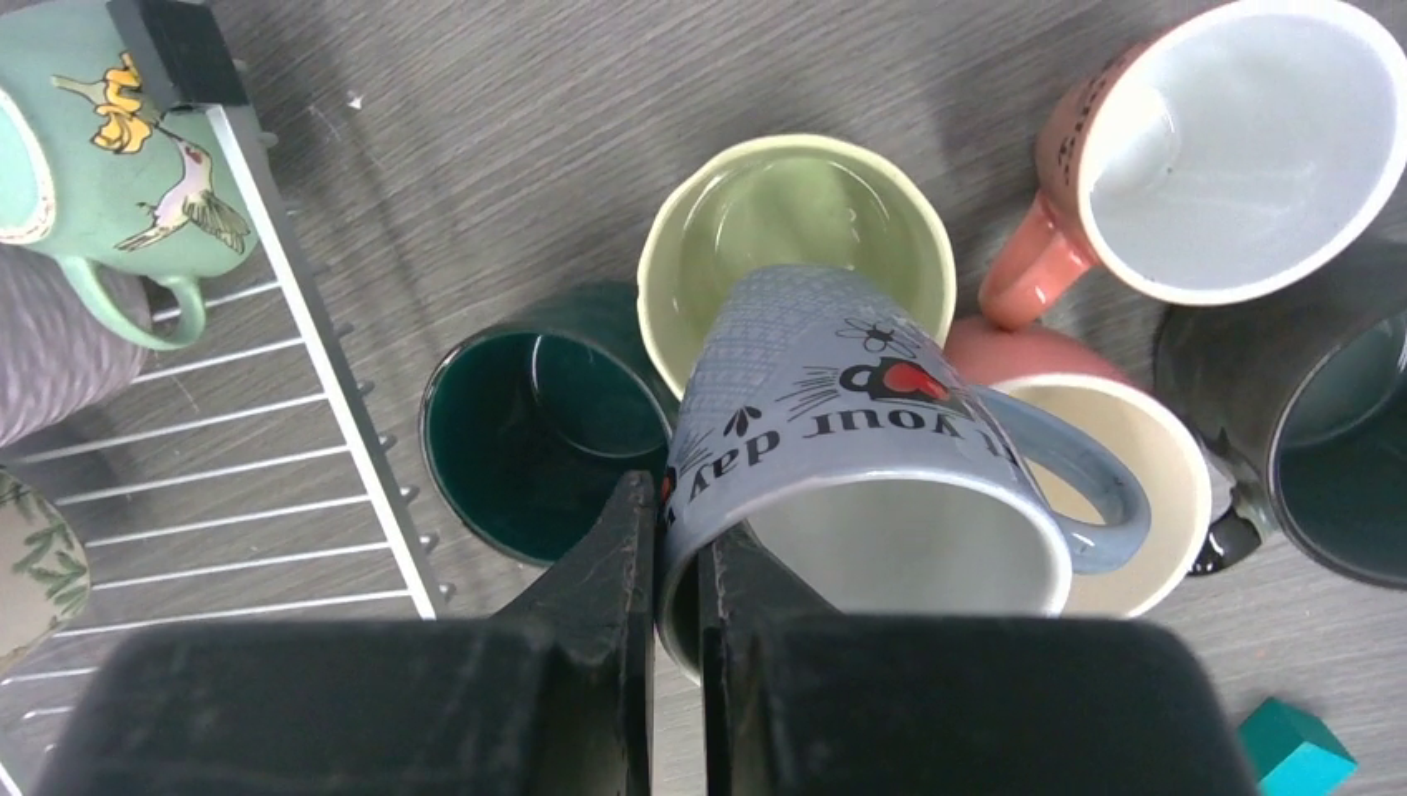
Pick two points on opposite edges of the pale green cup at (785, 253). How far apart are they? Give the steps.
Real size ~ 8.2 cm
Edges: (640, 283), (939, 222)
Size in pixels = sqrt((939 - 640)**2 + (283 - 222)**2) = 305 px
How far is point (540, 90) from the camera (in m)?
0.274
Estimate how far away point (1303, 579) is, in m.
0.293
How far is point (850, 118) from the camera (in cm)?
26.0
